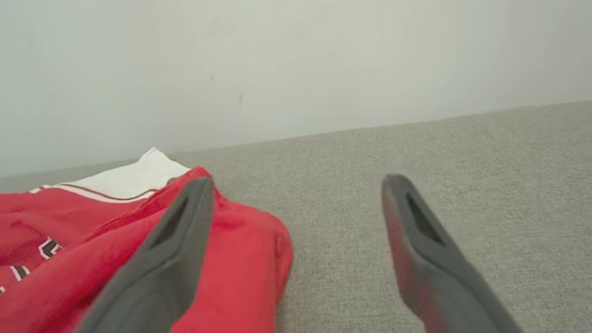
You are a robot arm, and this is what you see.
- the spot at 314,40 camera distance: 0.547 metres
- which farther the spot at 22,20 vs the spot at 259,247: the spot at 22,20
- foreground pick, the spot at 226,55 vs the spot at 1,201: the spot at 1,201
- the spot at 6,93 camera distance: 0.617 metres
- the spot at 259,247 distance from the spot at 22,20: 0.527 metres
